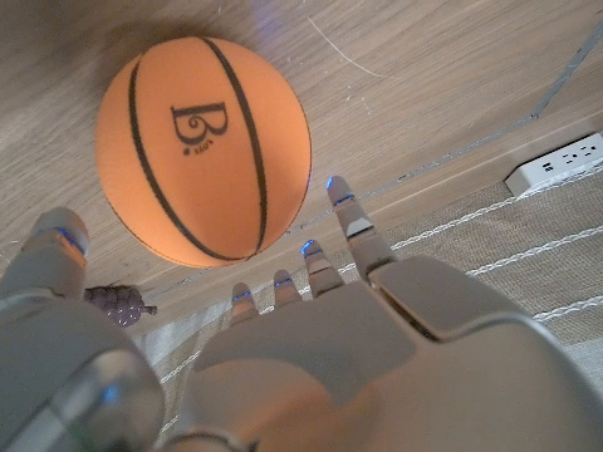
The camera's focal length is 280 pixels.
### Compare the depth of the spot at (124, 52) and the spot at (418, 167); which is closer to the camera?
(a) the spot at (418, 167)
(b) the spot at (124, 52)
(b)

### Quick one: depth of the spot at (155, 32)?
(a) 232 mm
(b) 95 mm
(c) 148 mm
(c)

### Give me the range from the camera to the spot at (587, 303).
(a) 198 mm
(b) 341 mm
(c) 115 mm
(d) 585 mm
(d)

